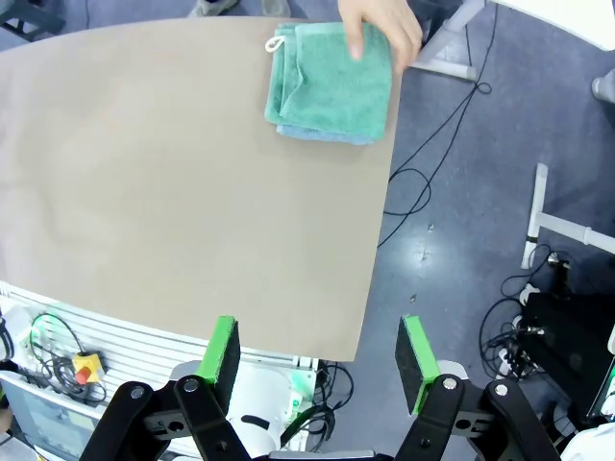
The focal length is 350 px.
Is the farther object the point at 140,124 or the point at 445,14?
the point at 445,14

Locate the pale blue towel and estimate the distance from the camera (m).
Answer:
(327,135), 0.520 m

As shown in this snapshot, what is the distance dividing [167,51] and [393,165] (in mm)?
1075

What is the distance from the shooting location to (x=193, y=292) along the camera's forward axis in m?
0.62

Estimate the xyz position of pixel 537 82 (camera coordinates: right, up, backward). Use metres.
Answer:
(1.084, 0.742, -1.280)

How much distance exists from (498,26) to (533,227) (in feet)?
3.17

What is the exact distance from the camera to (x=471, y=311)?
153.1cm

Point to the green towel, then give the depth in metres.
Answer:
(331, 82), 0.482 metres

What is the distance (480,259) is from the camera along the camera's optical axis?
4.845 ft

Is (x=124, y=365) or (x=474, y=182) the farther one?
(x=474, y=182)

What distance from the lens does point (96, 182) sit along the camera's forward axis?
58.7cm

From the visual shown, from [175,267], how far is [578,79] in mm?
1938

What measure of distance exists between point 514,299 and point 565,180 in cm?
65.1

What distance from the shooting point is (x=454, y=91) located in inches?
52.31

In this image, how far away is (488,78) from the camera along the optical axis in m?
1.30

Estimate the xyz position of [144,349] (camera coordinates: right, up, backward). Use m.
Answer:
(-0.431, -0.290, -0.816)

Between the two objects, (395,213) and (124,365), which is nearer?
(124,365)

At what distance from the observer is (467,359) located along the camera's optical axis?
1.58 m

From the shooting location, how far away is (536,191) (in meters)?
1.36
